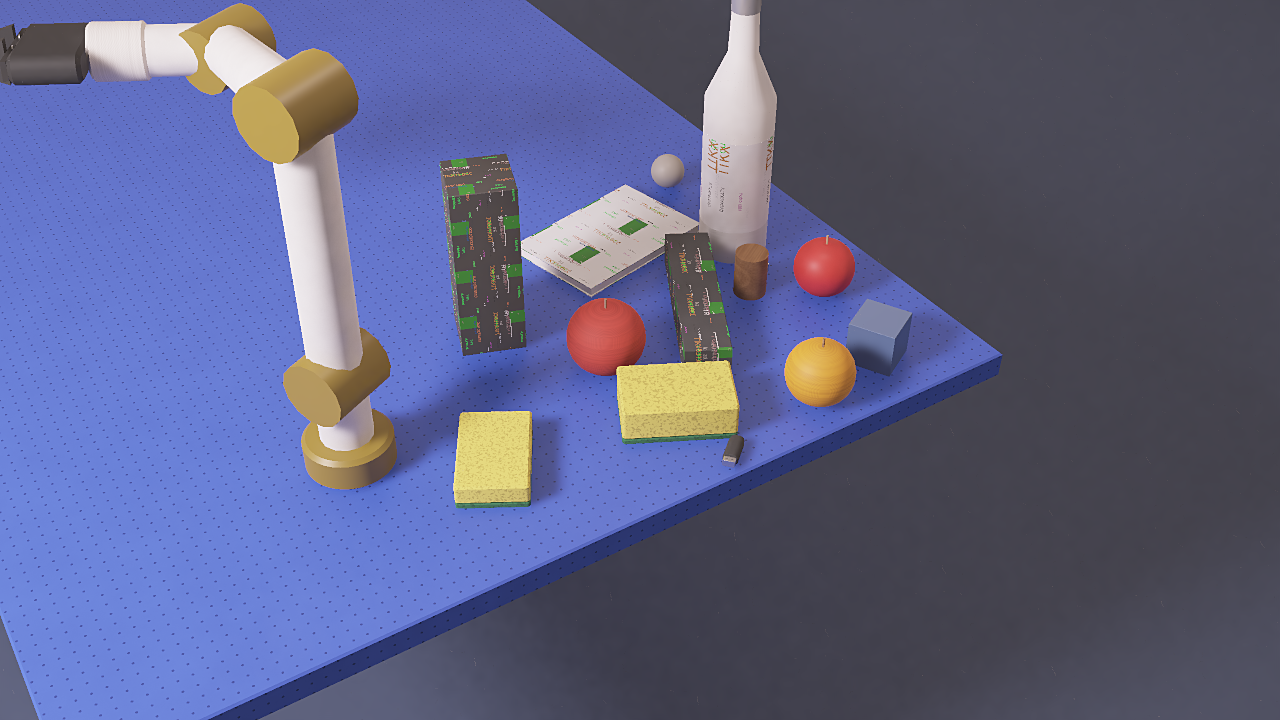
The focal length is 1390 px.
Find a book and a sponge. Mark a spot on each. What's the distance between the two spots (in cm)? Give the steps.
Book: at (606, 239), depth ~ 155.4 cm
Sponge: at (677, 402), depth ~ 129.5 cm
Offset across the image ~ 18.9 cm
Depth offset = 155.4 - 129.5 = 25.9 cm
Distance = sqrt(offset across the image**2 + depth offset**2) = sqrt(18.9**2 + 25.9**2) = 32.1 cm
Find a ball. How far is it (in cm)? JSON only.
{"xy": [667, 170], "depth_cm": 163.3}
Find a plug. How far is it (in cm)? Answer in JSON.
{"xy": [733, 451], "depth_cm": 128.3}
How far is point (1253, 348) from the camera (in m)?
2.475
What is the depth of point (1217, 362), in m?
2.443
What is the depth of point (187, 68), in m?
1.301
